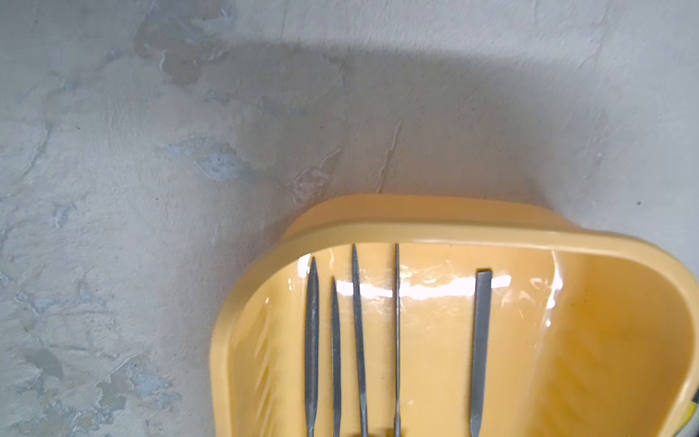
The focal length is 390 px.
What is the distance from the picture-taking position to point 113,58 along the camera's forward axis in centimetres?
15.9

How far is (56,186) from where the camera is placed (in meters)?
0.17

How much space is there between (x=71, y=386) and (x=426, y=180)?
0.21 m

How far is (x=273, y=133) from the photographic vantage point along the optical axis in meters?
0.17

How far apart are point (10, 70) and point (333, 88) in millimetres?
121

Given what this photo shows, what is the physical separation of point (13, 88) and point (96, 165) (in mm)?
36

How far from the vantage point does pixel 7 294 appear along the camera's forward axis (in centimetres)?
19.2

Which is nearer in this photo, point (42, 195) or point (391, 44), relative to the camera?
point (391, 44)

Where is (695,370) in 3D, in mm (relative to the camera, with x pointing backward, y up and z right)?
(-121, -48, 116)

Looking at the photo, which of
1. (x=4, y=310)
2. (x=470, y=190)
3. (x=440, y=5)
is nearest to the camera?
(x=440, y=5)

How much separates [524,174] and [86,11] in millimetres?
178

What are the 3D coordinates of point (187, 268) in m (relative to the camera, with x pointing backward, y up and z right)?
(-0.185, -0.023, -0.074)

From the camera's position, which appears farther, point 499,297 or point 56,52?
point 499,297

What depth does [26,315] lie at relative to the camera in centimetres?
19.5

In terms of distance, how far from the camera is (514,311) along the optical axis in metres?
0.19

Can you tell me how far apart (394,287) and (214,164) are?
94 millimetres

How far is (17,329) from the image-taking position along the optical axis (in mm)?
198

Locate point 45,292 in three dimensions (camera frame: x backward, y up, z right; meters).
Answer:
(-0.191, -0.034, -0.142)

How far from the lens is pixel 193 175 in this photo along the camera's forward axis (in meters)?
0.17

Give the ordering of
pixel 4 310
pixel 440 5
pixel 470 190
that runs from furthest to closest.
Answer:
pixel 4 310 > pixel 470 190 > pixel 440 5

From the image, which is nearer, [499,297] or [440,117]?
[440,117]

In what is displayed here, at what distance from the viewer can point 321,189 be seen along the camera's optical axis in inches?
6.80

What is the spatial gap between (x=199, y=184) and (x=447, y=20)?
11.6 centimetres
